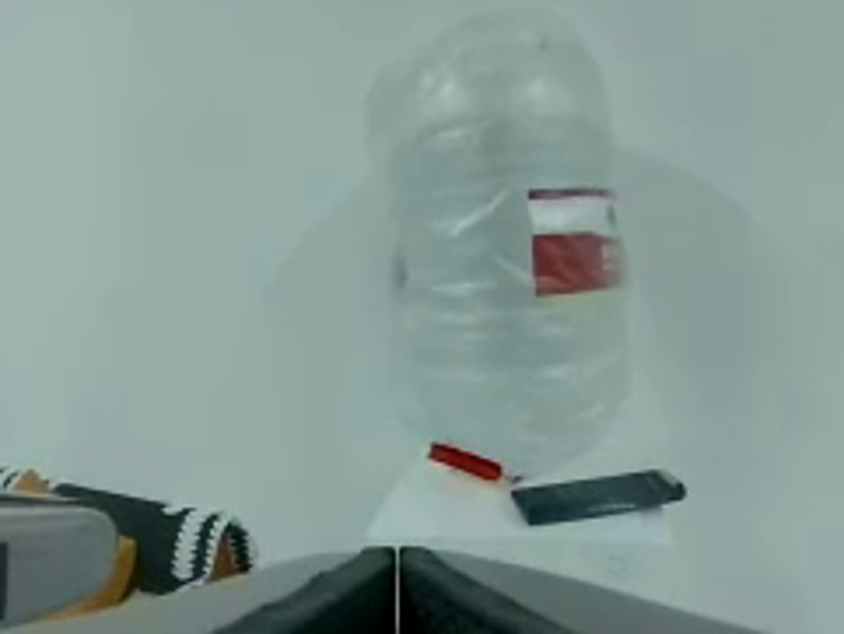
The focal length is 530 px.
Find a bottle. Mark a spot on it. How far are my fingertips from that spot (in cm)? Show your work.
Where the fingertips would meet: at (373, 539), depth ≈ 10.7 cm
Bottle: at (492, 131), depth ≈ 49.3 cm
Forward = object depth - fingertip depth = 49.3 - 10.7 = 38.6 cm
Right of the fingertips ≈ 9.0 cm
Down from the fingertips ≈ -20.6 cm
Straight-line distance = √(forward² + right² + down²) = √(38.6² + 9.0² + (-20.6)²) = 44.7 cm
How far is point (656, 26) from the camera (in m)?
0.682
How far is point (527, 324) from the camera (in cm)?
49.1
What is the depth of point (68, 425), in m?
1.095
